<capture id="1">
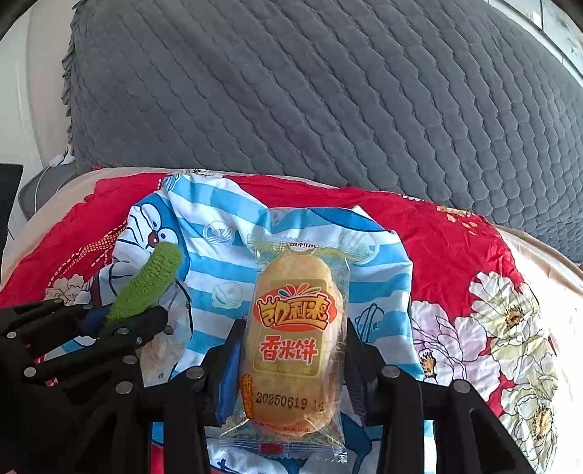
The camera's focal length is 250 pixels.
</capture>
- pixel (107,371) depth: 7 centimeters
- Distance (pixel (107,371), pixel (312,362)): 9 centimeters
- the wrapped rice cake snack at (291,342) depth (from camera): 9 centimeters
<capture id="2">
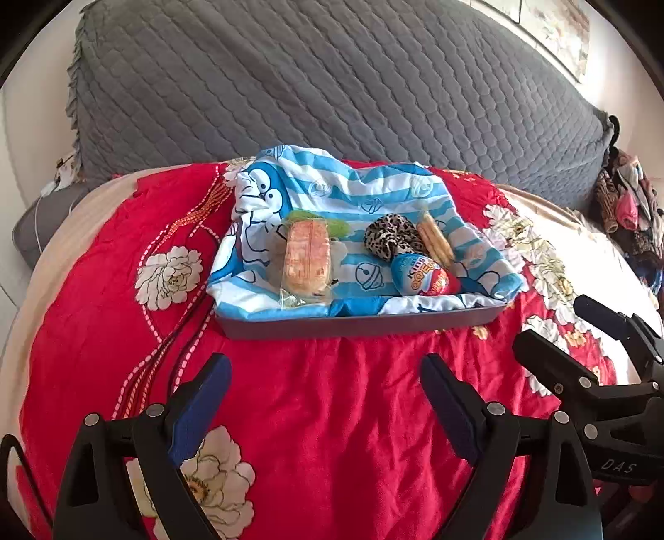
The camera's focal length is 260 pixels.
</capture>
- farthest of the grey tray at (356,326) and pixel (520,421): The grey tray at (356,326)
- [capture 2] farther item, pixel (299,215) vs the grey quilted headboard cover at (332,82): The grey quilted headboard cover at (332,82)
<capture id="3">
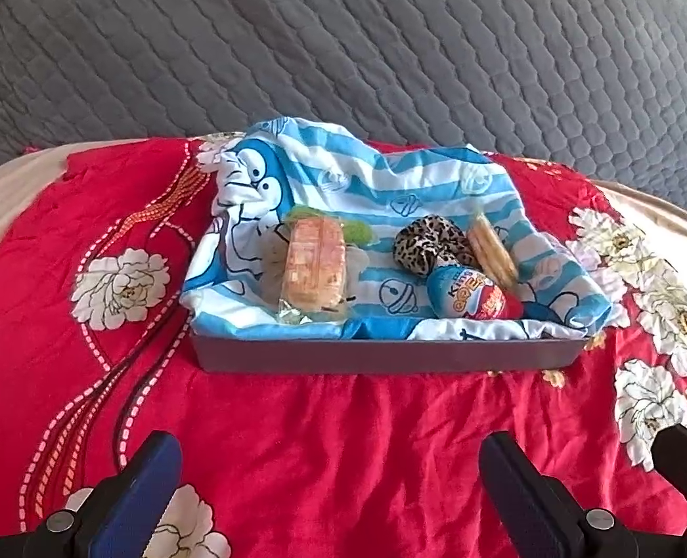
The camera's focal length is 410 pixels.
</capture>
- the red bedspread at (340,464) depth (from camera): 23 centimeters
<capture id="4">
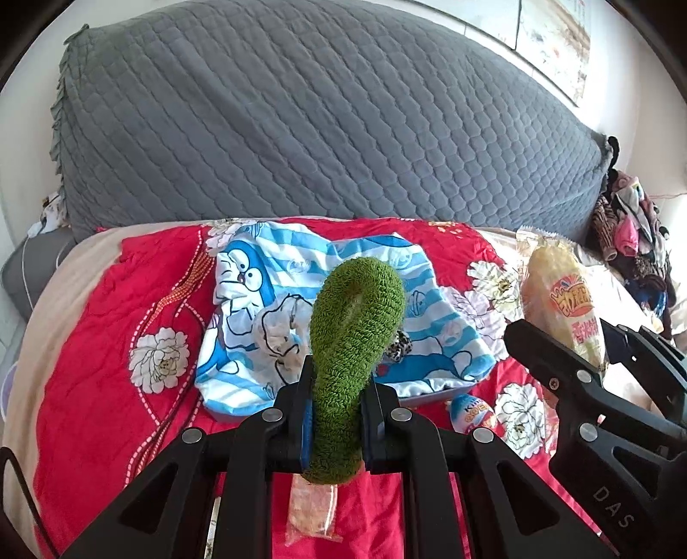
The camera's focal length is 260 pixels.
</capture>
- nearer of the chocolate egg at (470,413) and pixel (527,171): The chocolate egg at (470,413)
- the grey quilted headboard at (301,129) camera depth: 48 centimeters
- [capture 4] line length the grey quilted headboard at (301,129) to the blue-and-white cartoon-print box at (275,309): 41 centimeters
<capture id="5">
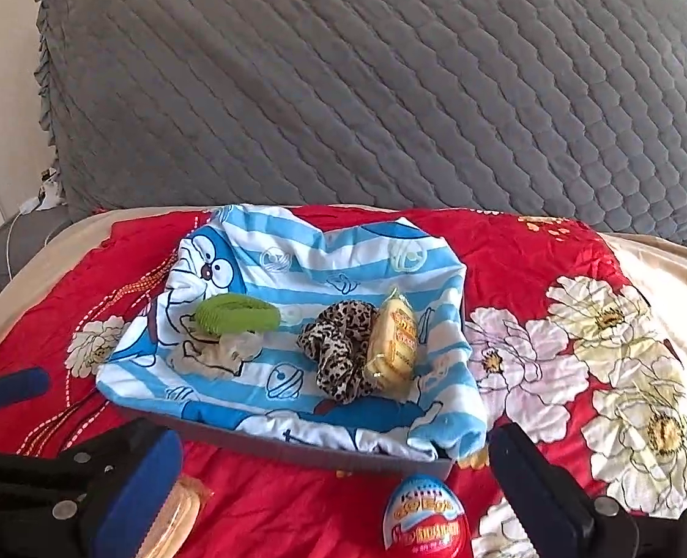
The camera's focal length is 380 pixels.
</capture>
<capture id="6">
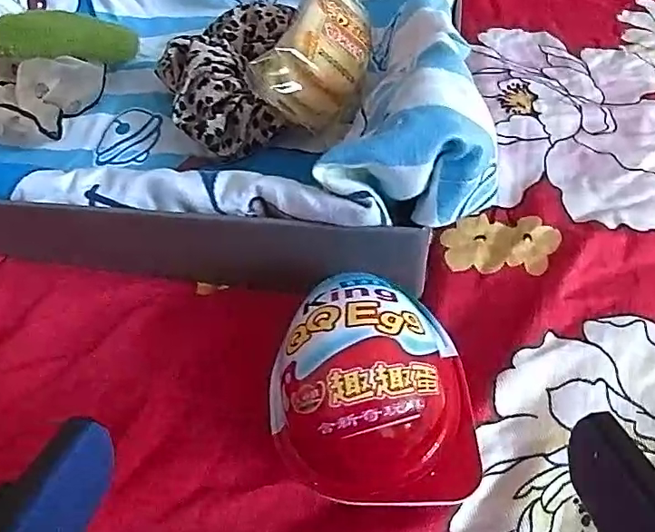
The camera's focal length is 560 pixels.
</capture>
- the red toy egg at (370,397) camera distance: 13 centimeters
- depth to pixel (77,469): 9 centimeters
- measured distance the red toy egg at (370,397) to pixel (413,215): 6 centimeters
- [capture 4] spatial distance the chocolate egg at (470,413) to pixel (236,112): 64 centimeters
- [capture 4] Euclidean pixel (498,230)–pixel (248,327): 76 centimeters
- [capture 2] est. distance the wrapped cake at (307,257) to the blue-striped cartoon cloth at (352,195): 18 centimeters
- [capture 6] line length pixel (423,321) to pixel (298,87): 11 centimeters
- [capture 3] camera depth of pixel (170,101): 56 centimeters
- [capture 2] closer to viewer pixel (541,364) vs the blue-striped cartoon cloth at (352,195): Pixel (541,364)
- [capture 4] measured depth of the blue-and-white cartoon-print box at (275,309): 29 centimeters
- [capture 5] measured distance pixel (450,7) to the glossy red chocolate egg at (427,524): 65 centimeters
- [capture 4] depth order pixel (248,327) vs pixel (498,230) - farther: Pixel (498,230)
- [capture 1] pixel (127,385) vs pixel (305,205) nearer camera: Pixel (127,385)
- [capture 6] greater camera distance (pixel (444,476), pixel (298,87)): Pixel (298,87)
